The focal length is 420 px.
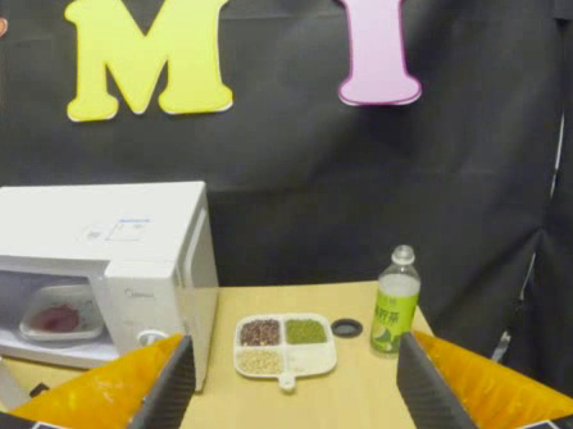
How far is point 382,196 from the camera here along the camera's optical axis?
0.86 meters

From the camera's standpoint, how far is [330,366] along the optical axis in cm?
57.9

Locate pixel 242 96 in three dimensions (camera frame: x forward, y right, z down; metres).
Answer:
(0.782, -0.087, -0.265)

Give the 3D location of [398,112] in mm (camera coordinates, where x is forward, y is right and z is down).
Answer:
(782, 226, -232)

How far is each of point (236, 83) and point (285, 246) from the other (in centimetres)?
41.0

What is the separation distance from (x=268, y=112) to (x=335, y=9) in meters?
0.27

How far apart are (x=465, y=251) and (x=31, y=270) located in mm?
881

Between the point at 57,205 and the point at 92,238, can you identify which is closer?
the point at 92,238

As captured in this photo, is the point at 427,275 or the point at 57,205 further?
the point at 427,275

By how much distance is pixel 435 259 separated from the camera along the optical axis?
3.019 feet

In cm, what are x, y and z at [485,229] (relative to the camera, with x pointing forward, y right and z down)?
(88.0, 46.3, 4.8)

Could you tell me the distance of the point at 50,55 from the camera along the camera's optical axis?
0.69m

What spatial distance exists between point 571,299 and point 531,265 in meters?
0.18

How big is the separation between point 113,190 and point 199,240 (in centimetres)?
21.6

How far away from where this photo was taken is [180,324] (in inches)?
18.25

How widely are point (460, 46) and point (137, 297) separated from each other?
77.7cm

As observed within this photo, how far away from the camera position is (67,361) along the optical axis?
0.55m

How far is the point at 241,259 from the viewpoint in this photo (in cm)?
91.8

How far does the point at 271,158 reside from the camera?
0.83 meters

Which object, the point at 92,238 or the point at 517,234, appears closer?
the point at 92,238

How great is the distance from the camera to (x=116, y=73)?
739 millimetres

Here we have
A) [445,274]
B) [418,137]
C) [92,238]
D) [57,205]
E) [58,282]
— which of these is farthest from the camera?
[445,274]

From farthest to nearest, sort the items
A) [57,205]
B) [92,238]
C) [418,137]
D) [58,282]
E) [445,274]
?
[445,274] → [418,137] → [58,282] → [57,205] → [92,238]
